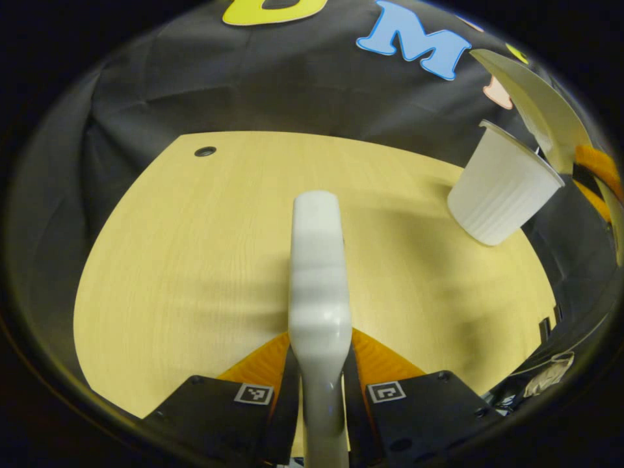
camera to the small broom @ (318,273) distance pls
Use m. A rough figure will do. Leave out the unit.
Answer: 0.12
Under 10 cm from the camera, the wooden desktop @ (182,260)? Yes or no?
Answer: no
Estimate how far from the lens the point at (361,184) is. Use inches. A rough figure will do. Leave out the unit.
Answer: 16
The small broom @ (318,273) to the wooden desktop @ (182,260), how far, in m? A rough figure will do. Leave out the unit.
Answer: 0.22
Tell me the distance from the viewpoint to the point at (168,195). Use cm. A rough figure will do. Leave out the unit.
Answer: 33
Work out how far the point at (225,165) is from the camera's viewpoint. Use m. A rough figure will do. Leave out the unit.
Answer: 0.40
